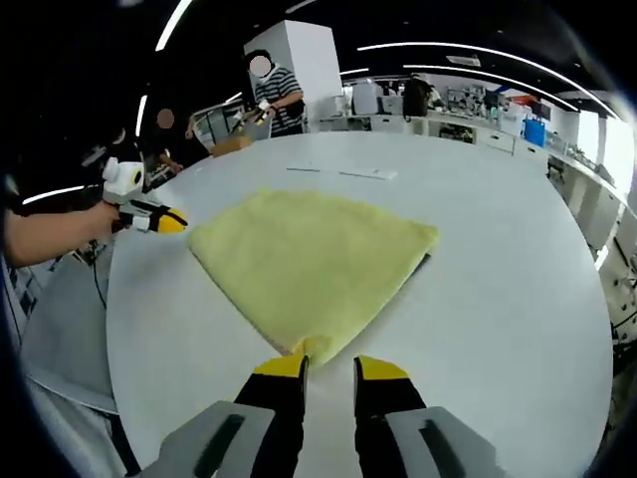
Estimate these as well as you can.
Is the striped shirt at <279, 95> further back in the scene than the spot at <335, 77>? no
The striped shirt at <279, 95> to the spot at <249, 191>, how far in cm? 134.3
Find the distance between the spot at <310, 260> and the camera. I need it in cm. 22.4
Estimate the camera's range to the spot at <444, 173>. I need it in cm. 37.8
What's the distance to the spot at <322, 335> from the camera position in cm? 14.9
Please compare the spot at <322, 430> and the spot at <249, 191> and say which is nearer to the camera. spot at <322, 430>
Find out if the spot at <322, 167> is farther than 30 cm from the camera yes
